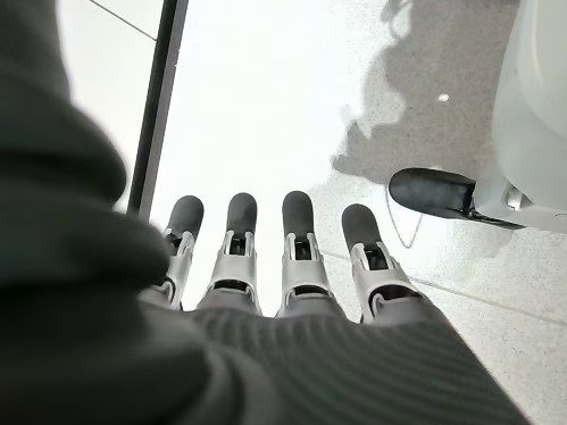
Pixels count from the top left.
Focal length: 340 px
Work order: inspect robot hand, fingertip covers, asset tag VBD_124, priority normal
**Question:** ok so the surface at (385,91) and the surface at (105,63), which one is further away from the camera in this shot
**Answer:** the surface at (385,91)

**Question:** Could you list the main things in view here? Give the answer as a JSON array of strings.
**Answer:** ["robot fingers with dark tips", "dark ridged covering", "pale floor", "shadow on the floor", "dark straight strip", "smooth whitish rounded part"]

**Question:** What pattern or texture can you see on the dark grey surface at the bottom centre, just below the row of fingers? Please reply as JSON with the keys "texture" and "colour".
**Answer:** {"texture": "fine parallel ridges", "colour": "dark grey"}

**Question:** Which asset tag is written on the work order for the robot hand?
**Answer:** VBD_124

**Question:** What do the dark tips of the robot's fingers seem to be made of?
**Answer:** They look like they are made of a matte rubber or soft plastic.

